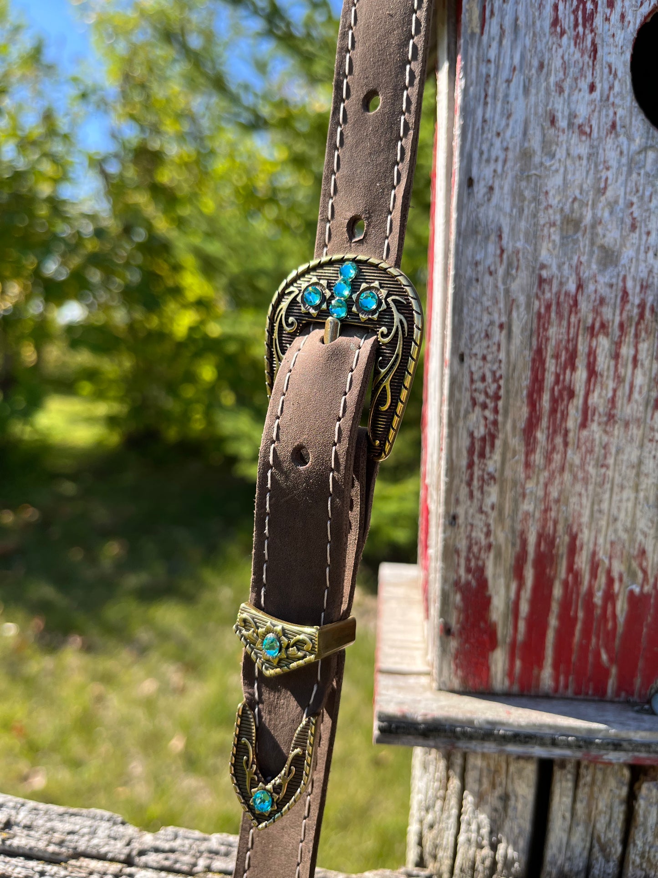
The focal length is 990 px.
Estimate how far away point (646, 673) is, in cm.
24.1
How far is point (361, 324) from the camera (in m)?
0.213
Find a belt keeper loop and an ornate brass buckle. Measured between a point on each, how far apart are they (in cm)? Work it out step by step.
Belt keeper loop: pixel (288, 640), depth ~ 21.0 cm
Ornate brass buckle: pixel (358, 308), depth ~ 21.2 cm
Offset across the image ~ 7.3 cm
Depth offset = 21.2 - 21.0 = 0.2 cm
Straight-line distance = sqrt(offset across the image**2 + depth offset**2) = sqrt(7.3**2 + 0.2**2) = 7.3 cm
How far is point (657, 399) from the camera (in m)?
0.227
